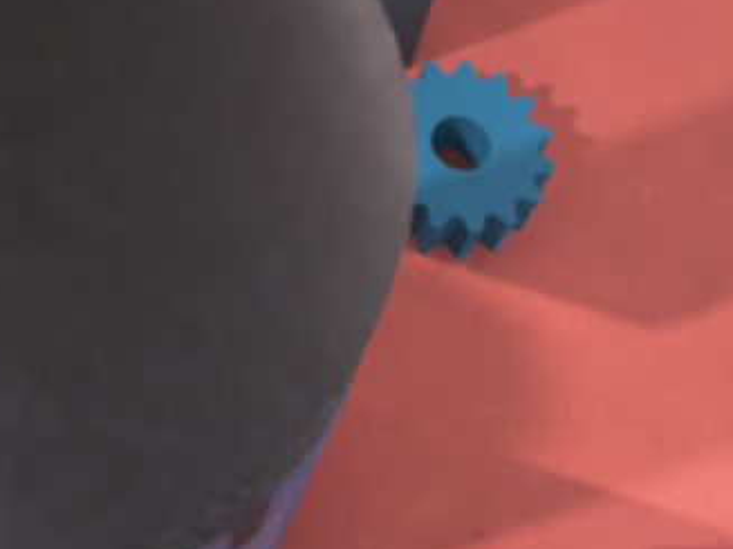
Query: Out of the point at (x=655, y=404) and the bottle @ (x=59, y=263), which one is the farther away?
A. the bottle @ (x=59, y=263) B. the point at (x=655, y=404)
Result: B.
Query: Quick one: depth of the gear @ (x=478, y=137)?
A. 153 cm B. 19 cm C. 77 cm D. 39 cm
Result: B.
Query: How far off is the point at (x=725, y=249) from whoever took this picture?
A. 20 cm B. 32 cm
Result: A.
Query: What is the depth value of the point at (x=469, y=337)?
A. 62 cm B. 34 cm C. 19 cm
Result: C.
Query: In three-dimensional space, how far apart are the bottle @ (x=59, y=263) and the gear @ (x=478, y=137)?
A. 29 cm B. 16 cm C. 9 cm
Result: B.
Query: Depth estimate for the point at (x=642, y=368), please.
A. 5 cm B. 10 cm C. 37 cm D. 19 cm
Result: D.
